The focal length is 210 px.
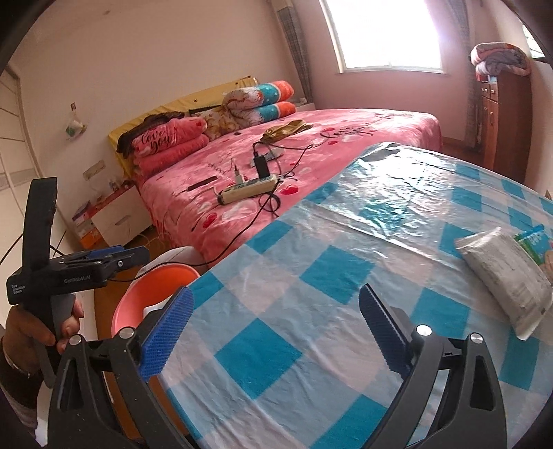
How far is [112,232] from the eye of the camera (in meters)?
1.402

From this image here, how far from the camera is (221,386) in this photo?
0.133 meters

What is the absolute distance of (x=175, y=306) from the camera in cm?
9.0

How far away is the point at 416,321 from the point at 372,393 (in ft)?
0.232

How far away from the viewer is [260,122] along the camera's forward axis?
183.5 centimetres

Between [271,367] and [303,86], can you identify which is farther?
[303,86]

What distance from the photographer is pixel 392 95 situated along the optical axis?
6.325 ft

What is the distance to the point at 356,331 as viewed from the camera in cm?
15.0

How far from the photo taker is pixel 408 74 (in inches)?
63.40

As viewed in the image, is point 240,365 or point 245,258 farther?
point 245,258

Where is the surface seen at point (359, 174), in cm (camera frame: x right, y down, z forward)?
(13.8, -9.2, 33.8)

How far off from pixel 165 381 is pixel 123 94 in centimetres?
237.1

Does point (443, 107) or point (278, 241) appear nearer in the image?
point (278, 241)

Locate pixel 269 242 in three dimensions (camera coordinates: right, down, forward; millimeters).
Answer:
(-11, 17, 257)

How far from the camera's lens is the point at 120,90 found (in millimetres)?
1310

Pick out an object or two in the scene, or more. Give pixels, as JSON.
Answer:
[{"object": "green-and-blue packet", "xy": [534, 242]}, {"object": "silvery-white packet", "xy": [505, 276]}]

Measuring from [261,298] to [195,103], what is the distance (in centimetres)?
232.8

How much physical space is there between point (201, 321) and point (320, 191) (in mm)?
242
